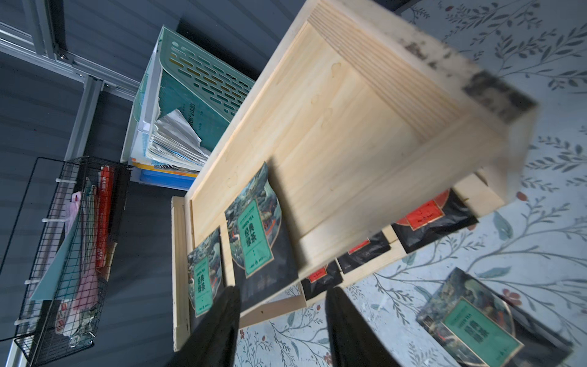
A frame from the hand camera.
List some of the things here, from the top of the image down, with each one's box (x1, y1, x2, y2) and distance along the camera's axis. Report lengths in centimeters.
1. green plastic basket: [133, 26, 254, 151], 42.4 cm
2. stack of papers: [145, 109, 210, 172], 35.5 cm
3. black wire basket: [8, 157, 131, 366], 45.3 cm
4. green tea packet: [225, 162, 298, 310], 15.3 cm
5. red package: [96, 166, 113, 271], 44.7 cm
6. black packet red label: [391, 189, 478, 253], 22.9 cm
7. green tea packet: [187, 227, 224, 330], 21.3 cm
8. black packet red label: [337, 232, 391, 274], 28.1 cm
9. black packet red label: [301, 261, 342, 300], 32.4 cm
10. green tea packet: [416, 268, 571, 367], 21.3 cm

